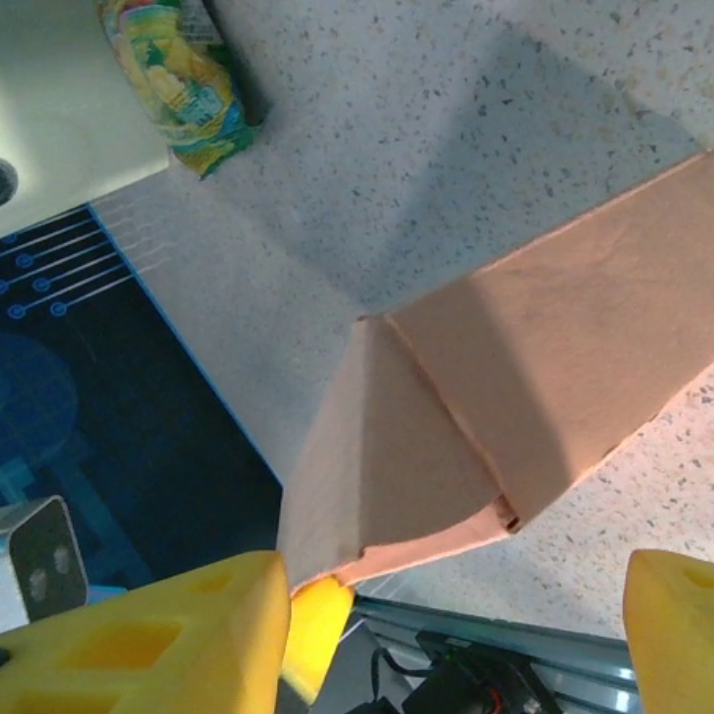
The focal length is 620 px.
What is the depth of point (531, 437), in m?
0.107
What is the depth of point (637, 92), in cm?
15.8
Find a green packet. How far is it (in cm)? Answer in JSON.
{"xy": [169, 48], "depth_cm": 26.9}
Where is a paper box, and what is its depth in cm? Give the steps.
Pixel: (478, 397)
Opposite edges: (476, 272), (578, 482)
Apparent span = sqrt((578 - 476)^2 + (482 - 272)^2) = 233 px
True span: about 4.2 cm
Distance = focal length * true span / apparent span = 620 * 4.2 / 233 = 11.2 cm
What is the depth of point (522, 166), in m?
0.200
